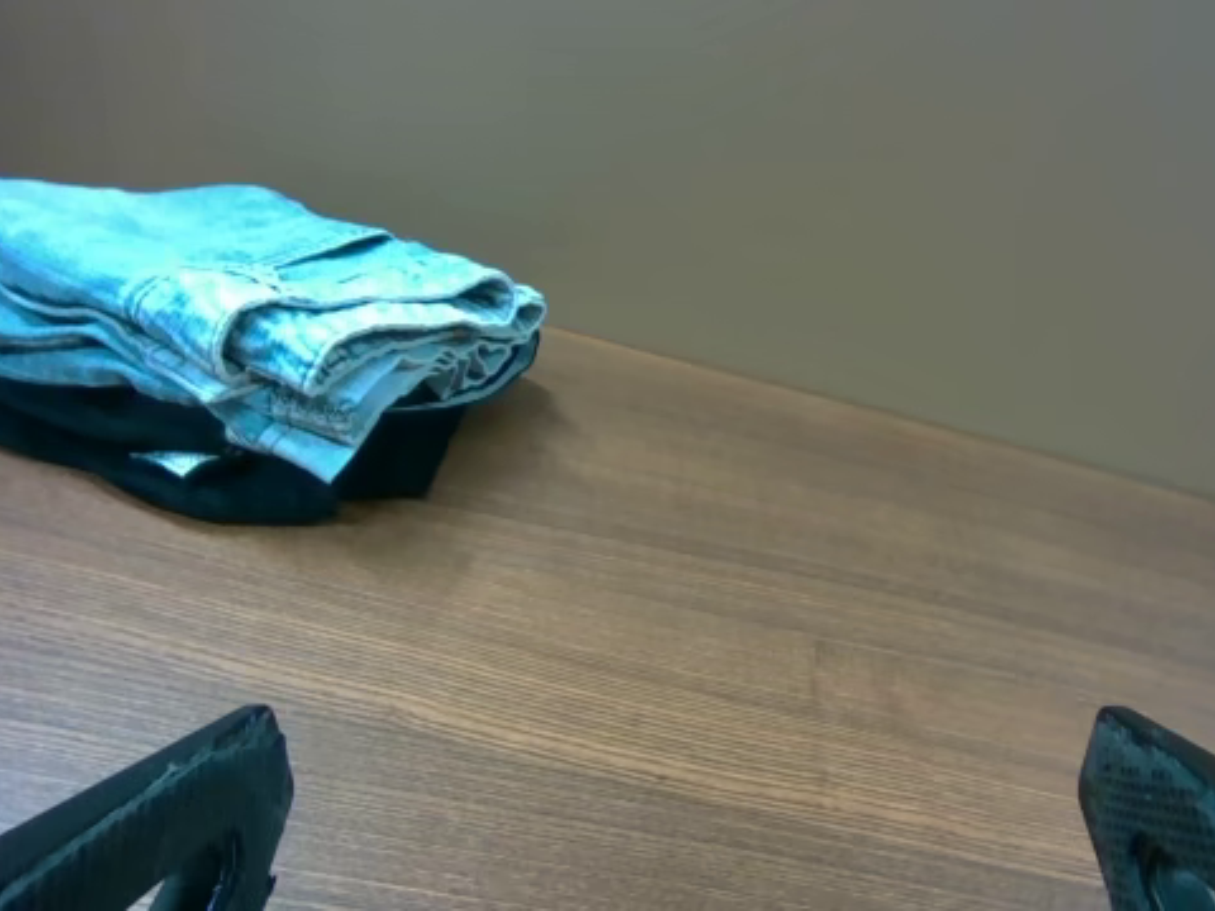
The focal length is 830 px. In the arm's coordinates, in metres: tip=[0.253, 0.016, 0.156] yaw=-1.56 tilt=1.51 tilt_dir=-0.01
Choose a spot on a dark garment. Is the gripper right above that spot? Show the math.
Dark garment: at (87, 428)
Where the gripper would land: below the image
Error right in the image ≈ -0.224 m
Error up in the image ≈ 0.237 m
Image right, in the arm's axes = (cos(yaw), sin(yaw)) = (cos(-1.56), sin(-1.56)) = (0.011, -1.000)
Image up, in the arm's axes = (-sin(yaw), cos(yaw)) = (1.000, 0.011)
Move = error right · image right + error up · image up = -0.224 · (0.011, -1.000) + 0.237 · (1.000, 0.011) = (0.235, 0.227) m
New position = tip + move = (0.253, 0.016) + (0.235, 0.227) = (0.488, 0.243) m
Distance to move = √(0.235² + 0.227²) = 0.327 m
Lined up (within 0.02 m)? 0.327 ≥ 0.02, so no
